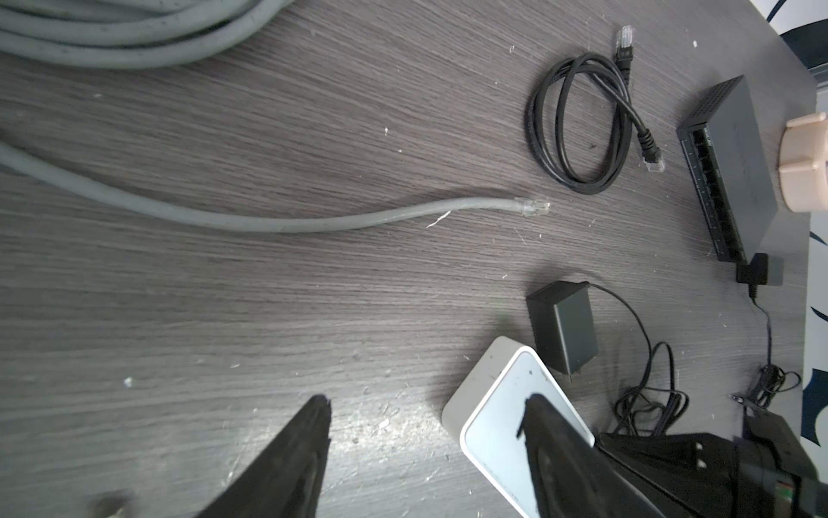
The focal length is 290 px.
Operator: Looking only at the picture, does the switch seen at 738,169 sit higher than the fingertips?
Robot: Yes.
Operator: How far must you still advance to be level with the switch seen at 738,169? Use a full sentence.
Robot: The forward offset of the switch seen at 738,169 from the gripper's fingertips along the gripper's axis is 23.8 cm.
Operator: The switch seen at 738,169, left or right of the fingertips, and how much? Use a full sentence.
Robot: The sideways correction needed to align the end effector with the switch seen at 738,169 is 33.2 cm right.
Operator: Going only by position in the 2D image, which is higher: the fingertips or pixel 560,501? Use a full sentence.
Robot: The fingertips are higher in the 2D image.
